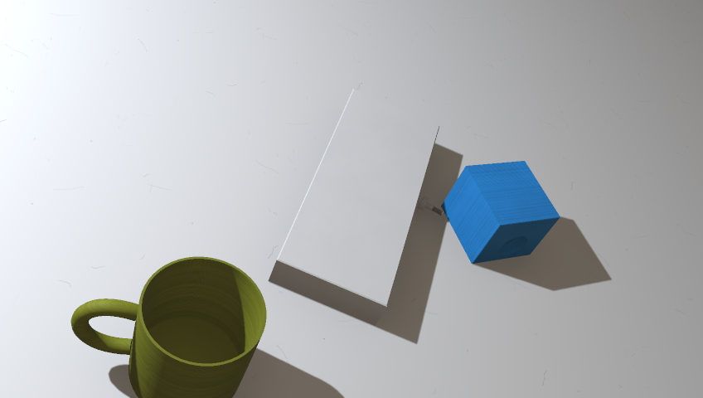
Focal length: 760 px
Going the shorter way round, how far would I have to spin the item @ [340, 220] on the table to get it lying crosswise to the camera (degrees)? 74 deg
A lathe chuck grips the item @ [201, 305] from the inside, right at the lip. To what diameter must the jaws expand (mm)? 72 millimetres
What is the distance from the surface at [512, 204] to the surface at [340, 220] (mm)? 145 millimetres
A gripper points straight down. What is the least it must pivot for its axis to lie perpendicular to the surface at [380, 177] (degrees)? 0 deg
